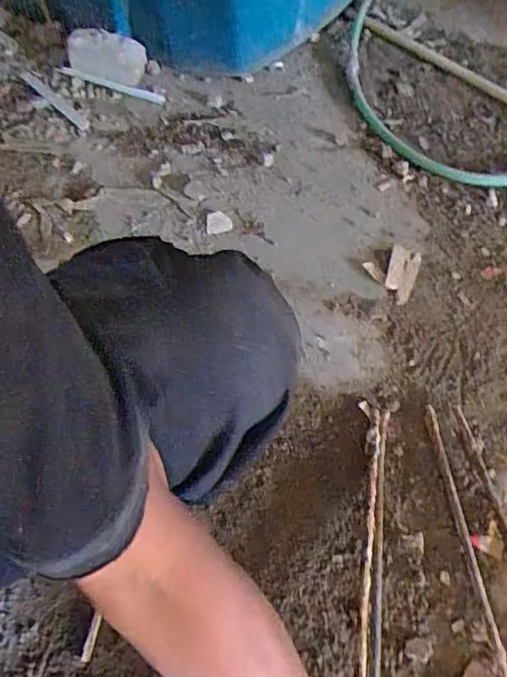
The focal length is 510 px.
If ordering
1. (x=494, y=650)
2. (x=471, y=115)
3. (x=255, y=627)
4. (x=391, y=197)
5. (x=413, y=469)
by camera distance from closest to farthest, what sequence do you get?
(x=255, y=627) < (x=494, y=650) < (x=413, y=469) < (x=391, y=197) < (x=471, y=115)

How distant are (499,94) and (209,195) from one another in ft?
2.005

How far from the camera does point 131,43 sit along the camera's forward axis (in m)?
1.129

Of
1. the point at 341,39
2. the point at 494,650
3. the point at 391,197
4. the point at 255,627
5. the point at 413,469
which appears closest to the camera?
the point at 255,627

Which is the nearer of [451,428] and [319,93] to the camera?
[451,428]

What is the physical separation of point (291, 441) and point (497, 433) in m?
0.259

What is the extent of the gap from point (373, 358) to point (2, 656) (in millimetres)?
552

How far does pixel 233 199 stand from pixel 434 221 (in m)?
0.343

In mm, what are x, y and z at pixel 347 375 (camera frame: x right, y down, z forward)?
(128, 51, 695)

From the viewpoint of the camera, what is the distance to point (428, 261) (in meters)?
0.811

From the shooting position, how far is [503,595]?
53.2 cm

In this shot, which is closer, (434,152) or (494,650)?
(494,650)

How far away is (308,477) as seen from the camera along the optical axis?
0.620 meters

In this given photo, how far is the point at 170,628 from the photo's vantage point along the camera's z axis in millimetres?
308

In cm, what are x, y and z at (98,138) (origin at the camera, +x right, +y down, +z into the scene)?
(-31.1, -40.1, 102.3)

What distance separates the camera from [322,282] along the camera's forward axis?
0.794 meters

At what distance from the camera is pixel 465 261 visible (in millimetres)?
799

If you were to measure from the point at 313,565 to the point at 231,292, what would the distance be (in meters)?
0.380

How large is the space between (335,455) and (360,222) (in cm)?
40.9

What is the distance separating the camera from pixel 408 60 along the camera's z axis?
1.143m

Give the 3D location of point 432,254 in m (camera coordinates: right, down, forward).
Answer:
(0.288, -0.134, 0.819)

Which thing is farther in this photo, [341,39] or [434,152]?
[341,39]

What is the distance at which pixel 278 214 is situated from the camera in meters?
0.884
